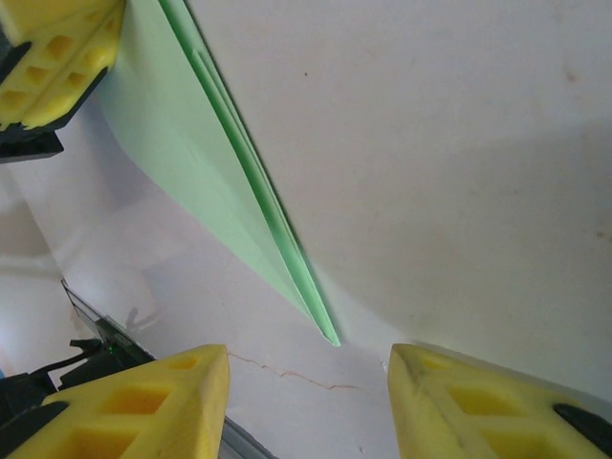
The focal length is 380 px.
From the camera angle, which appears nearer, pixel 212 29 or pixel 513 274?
pixel 513 274

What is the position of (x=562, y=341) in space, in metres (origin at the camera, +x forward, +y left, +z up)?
(0.068, -0.047, -0.021)

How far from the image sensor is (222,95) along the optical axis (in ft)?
0.361

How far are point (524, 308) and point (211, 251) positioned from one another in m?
0.120

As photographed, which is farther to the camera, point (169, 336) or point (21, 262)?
point (21, 262)

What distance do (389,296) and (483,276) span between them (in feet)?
0.086

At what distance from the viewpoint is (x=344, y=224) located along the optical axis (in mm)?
96

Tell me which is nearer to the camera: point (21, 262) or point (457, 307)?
point (457, 307)

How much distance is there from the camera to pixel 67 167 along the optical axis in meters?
0.284

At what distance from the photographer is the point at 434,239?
7.9 centimetres

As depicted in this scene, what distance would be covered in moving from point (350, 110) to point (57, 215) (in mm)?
424

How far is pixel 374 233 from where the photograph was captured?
90mm

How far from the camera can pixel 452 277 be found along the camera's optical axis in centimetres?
7.9

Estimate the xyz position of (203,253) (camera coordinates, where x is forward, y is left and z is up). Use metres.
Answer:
(0.166, 0.044, -0.011)

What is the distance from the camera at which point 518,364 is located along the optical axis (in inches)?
3.02

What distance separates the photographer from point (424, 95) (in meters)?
0.068

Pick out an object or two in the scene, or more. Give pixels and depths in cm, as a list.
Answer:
- paper point (330, 337): 12.1 cm

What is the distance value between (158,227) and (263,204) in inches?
3.87
